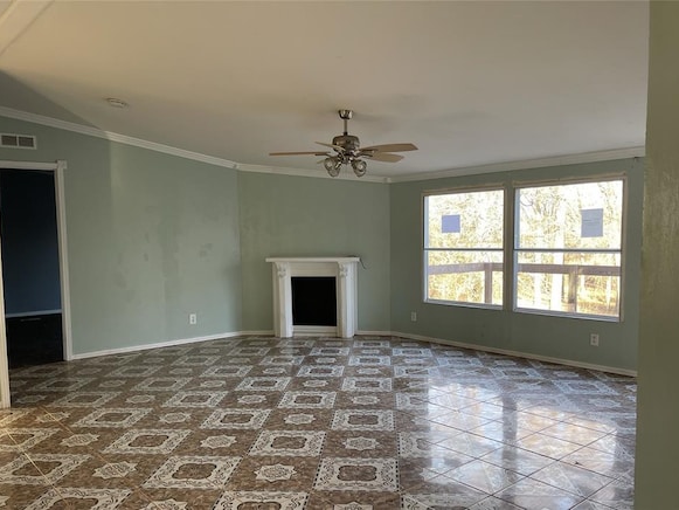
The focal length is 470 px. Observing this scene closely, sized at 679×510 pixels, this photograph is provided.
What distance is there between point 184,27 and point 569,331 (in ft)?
16.0

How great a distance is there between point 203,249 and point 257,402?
2903 mm

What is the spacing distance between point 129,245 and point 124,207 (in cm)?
46

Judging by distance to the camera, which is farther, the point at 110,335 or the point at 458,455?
the point at 110,335

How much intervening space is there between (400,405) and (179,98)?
10.3 ft

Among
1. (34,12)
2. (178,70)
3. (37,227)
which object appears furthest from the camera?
(37,227)

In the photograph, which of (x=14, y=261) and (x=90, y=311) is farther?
(x=14, y=261)

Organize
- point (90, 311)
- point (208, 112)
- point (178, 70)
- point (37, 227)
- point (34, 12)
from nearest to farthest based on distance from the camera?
point (34, 12) < point (178, 70) < point (208, 112) < point (90, 311) < point (37, 227)

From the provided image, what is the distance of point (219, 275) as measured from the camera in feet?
21.3

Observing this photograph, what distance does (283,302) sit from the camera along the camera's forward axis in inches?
260

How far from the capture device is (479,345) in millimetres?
6032

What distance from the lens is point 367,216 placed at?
22.5ft

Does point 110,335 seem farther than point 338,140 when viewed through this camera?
Yes

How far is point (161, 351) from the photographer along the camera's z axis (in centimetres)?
577

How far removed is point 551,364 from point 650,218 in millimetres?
5044

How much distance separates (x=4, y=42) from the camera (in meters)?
3.07

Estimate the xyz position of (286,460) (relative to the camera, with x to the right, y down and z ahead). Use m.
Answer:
(-0.33, 1.30, 2.98)

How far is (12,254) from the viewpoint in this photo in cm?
796

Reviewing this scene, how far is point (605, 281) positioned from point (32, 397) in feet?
19.0

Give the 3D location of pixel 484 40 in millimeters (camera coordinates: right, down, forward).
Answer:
(769, -1138, 2493)

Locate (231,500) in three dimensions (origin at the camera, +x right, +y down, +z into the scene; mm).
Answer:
(-581, 1323, 2528)

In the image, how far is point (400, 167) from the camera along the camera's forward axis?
19.9 feet

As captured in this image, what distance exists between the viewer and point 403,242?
6735 millimetres
